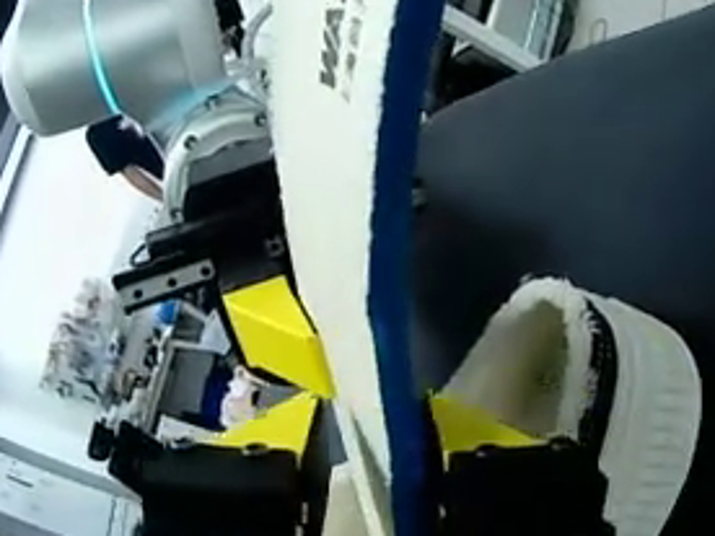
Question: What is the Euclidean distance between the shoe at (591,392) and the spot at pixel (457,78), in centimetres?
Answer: 196.4 centimetres

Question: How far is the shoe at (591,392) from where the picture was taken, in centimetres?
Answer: 13.9 centimetres

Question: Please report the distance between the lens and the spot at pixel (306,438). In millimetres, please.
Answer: 100 millimetres

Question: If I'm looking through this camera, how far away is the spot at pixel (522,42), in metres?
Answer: 1.514 metres

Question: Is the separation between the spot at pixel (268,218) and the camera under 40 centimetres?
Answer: yes

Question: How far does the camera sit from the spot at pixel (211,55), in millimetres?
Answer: 332 millimetres

